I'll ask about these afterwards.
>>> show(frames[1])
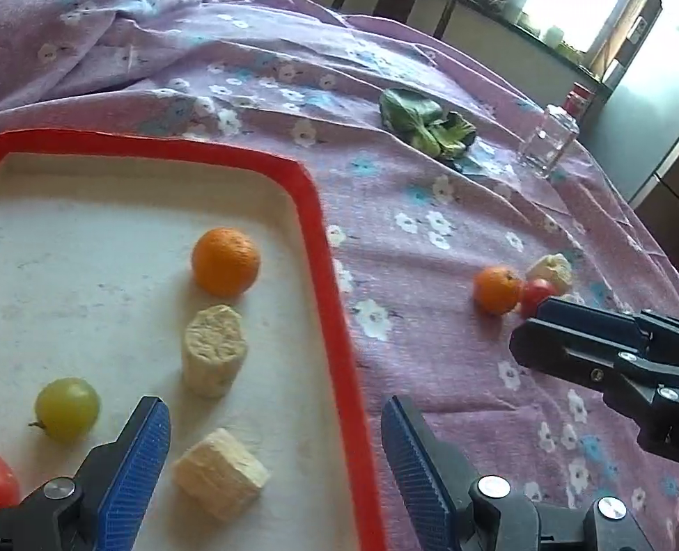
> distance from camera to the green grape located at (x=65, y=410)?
Approximately 5.2 inches.
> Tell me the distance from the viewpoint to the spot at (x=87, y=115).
Approximately 9.8 inches.
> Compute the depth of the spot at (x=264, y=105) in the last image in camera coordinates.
13.5 inches, roughly.
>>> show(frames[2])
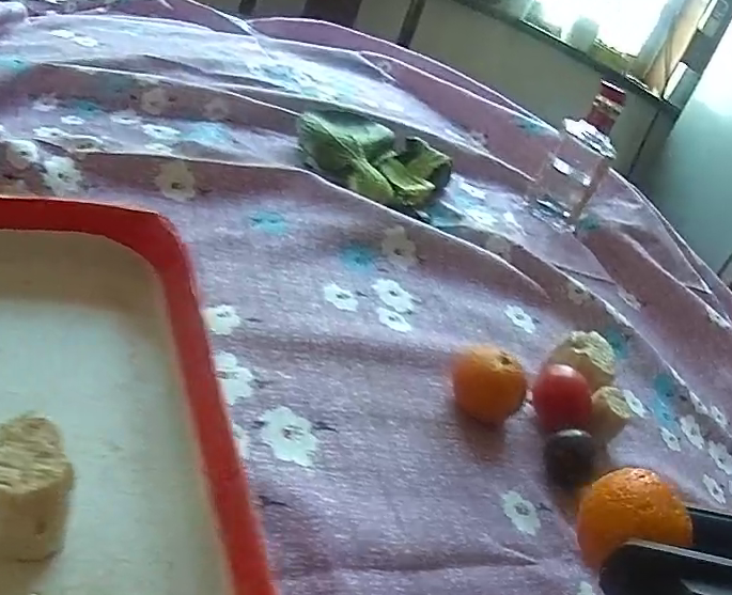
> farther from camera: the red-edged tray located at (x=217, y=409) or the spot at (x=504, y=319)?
Farther: the spot at (x=504, y=319)
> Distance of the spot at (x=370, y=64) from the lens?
The depth is 29.9 inches.
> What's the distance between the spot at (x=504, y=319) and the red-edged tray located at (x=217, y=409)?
Close to 9.0 inches.
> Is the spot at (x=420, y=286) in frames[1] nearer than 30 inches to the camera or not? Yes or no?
Yes
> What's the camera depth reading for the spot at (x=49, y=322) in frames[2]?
Maybe 9.3 inches.
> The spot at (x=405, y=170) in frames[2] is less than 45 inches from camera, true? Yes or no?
Yes
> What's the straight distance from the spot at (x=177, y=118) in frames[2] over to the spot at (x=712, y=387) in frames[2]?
Roughly 17.5 inches.
